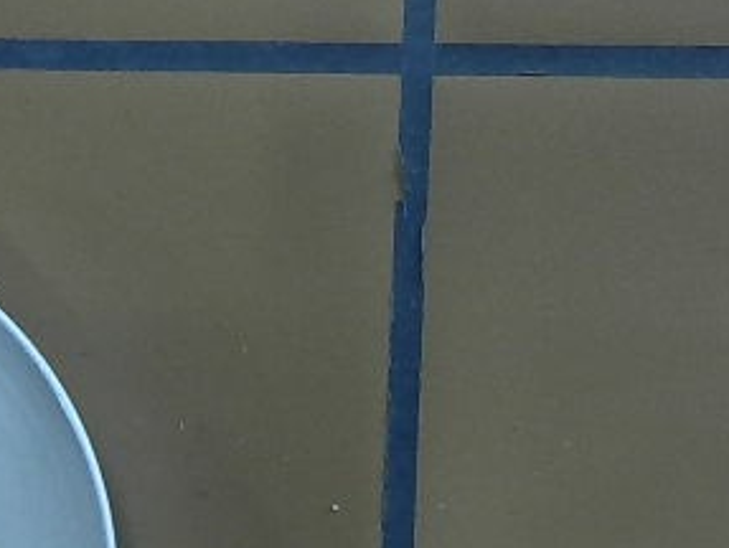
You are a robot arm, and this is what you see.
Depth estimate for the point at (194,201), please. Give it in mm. The depth is 378mm.
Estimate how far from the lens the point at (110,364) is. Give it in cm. It's 37.9cm away.
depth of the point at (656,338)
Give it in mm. That's 360mm.
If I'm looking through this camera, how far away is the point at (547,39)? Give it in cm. 36.8cm from the camera.
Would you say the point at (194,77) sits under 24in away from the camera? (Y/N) Y
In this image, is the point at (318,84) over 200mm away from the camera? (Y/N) Y
